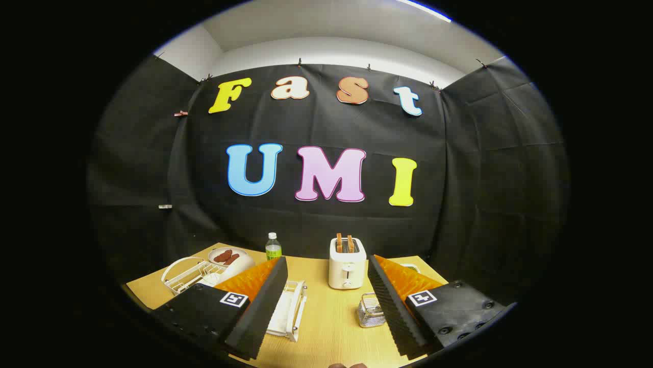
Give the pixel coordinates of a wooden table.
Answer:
(326, 327)

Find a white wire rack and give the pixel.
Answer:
[186,276]

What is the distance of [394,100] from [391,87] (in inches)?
5.61

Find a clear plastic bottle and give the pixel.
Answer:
[272, 247]

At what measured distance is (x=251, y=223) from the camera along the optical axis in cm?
80.2

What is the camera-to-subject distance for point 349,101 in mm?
834

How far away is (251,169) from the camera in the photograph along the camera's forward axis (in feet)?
2.581

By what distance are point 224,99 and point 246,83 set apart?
194 mm

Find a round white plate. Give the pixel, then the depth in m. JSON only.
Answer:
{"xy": [228, 254], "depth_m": 0.627}

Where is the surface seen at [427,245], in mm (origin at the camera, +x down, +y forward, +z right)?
(411, 914, 631)

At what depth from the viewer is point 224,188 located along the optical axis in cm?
78.0

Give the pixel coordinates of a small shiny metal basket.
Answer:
(370, 310)

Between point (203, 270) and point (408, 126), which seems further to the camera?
point (408, 126)

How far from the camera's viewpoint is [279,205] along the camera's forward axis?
2.638ft

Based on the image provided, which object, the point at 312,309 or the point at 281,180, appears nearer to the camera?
the point at 312,309

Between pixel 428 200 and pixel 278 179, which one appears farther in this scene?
pixel 428 200

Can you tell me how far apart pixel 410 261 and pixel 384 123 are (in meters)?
0.869

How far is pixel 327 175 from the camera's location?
82.1 centimetres

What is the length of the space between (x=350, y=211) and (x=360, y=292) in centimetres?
46.3

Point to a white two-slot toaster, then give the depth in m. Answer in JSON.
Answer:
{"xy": [348, 263], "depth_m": 0.471}

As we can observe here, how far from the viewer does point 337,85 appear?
82.5 cm

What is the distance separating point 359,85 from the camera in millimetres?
840

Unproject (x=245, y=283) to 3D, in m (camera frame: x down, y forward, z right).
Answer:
(0.072, 0.085, -0.058)
